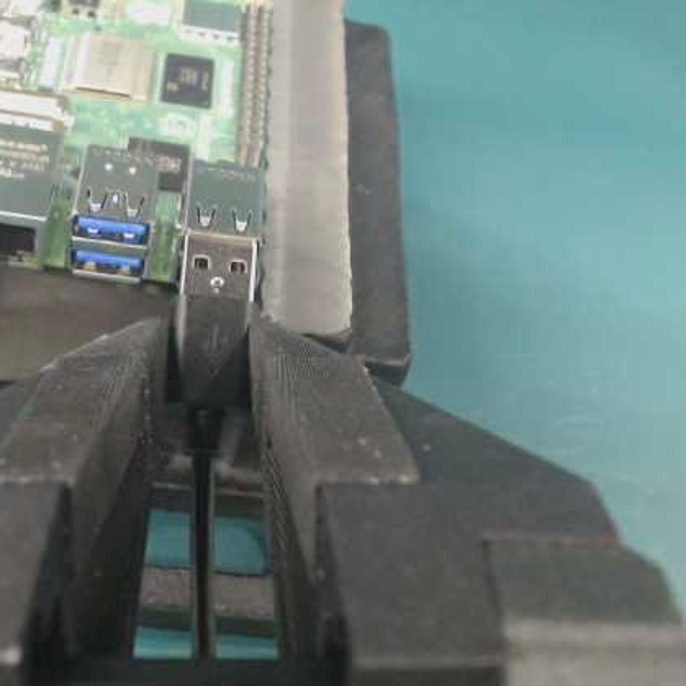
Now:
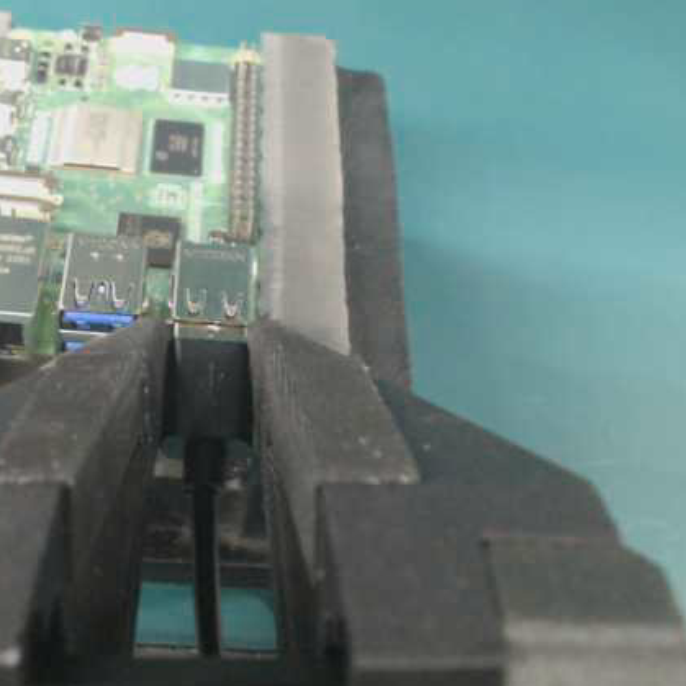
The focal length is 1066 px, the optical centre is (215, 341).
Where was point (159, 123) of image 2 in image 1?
[171, 57]
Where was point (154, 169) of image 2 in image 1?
[165, 99]
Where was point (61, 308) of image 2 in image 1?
[75, 214]
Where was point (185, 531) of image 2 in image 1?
[177, 459]
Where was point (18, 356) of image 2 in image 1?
[28, 263]
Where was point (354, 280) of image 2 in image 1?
[356, 218]
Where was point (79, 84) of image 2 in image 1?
[92, 15]
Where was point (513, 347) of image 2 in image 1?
[500, 307]
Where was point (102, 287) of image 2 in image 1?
[115, 196]
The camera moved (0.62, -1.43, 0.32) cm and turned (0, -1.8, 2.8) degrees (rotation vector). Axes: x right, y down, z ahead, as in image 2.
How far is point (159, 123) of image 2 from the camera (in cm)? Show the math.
Same point in image 1: (171, 57)
Lens distortion: small
Corrected for the turn = (171, 57) rotated by (0, 1.8, -2.8) degrees = (191, 59)
Disparity in y = 59 − 123 = -64 px
Pixels from centre = 59 − 341 = -282 px
Depth = (focal length × move down − pixels from centre × move ahead) ÷ disparity = (1066 × (-1.43) − (-282) × 0.32) ÷ (-64) = (-1524.38 − (-90.24)) ÷ (-64) = -1434.14 ÷ (-64) = 22.4 cm
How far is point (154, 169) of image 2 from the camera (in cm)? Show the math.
Same point in image 1: (165, 99)
Lens distortion: small
Corrected for the turn = (165, 99) rotated by (0, 1.8, -2.8) degrees = (187, 101)
Disparity in y = 101 − 169 = -68 px
Pixels from centre = 101 − 341 = -240 px
Depth = (focal length × move down − pixels from centre × move ahead) ÷ disparity = (1066 × (-1.43) − (-240) × 0.32) ÷ (-68) = (-1524.38 − (-76.8)) ÷ (-68) = -1447.58 ÷ (-68) = 21.3 cm
